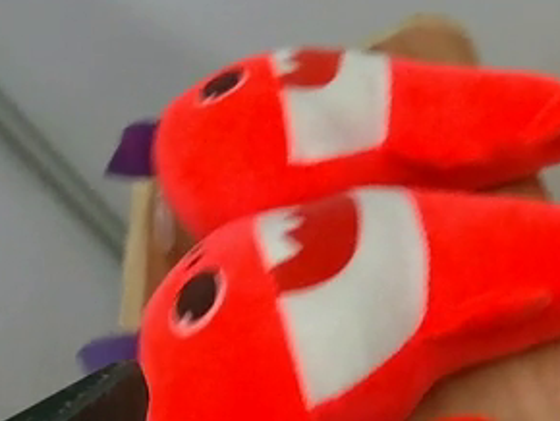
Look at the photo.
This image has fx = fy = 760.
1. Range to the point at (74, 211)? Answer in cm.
78.6 cm
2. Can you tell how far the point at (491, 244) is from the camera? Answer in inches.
10.6 in
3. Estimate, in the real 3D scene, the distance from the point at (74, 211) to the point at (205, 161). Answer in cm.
49.0 cm
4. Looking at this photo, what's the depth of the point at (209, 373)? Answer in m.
0.246 m
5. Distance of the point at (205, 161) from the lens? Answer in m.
0.329 m
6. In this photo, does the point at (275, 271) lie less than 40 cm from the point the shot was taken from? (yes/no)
Yes
